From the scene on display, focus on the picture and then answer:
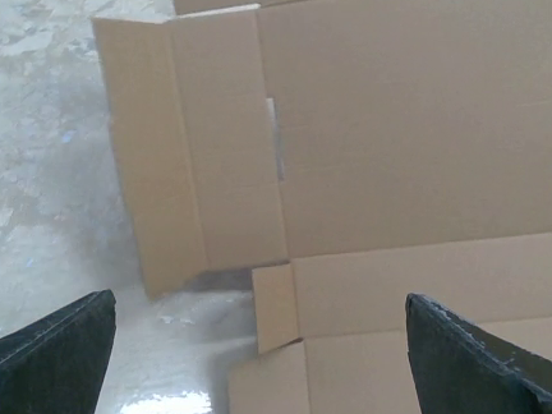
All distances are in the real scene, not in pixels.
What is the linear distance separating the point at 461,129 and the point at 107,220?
0.909 feet

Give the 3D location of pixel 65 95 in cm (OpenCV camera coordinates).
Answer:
(-18.7, -9.9, 44.7)

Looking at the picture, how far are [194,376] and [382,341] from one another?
0.142 meters

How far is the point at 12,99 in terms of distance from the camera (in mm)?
427

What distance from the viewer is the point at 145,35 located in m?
0.311

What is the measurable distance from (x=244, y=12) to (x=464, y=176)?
18.2 cm

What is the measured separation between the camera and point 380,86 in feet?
1.071

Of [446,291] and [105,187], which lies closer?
[446,291]

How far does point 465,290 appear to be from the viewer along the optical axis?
35.0cm

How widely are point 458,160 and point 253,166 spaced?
13.8cm

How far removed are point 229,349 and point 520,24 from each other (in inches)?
12.06

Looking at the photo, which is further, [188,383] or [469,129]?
[188,383]

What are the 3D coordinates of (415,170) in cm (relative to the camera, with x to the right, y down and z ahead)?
(9.5, -2.5, 33.7)

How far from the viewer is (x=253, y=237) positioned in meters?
0.350

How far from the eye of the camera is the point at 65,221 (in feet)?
1.285

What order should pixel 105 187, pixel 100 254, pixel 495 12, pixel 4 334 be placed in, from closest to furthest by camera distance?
pixel 495 12 < pixel 4 334 < pixel 100 254 < pixel 105 187

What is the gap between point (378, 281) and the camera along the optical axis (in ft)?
1.163

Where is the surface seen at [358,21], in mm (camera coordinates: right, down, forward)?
(53, -118, 318)

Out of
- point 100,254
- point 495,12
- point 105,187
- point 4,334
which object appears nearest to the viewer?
point 495,12

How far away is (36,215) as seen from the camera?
1.268 feet

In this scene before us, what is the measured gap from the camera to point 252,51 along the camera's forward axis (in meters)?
0.326

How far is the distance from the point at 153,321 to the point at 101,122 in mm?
187

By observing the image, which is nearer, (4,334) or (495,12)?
(495,12)
